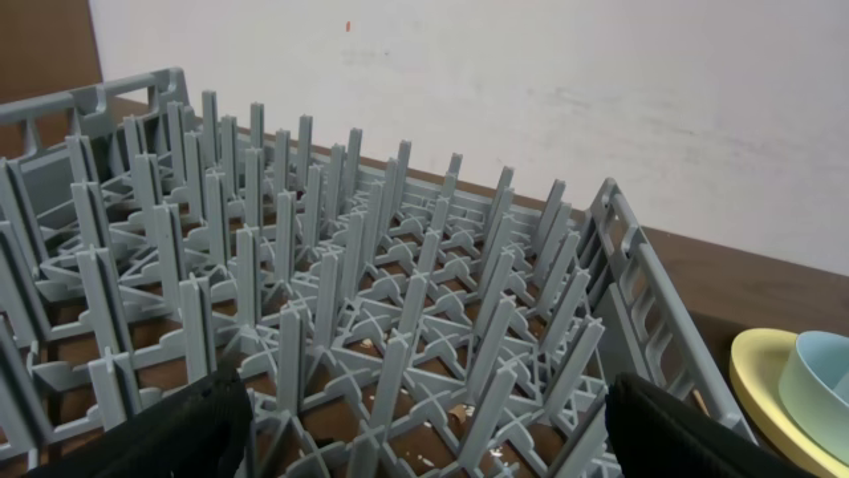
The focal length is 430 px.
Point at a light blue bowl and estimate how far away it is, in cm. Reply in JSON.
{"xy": [820, 406], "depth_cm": 30.9}
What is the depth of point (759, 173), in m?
0.56
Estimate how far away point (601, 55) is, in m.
0.52
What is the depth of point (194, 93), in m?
0.62
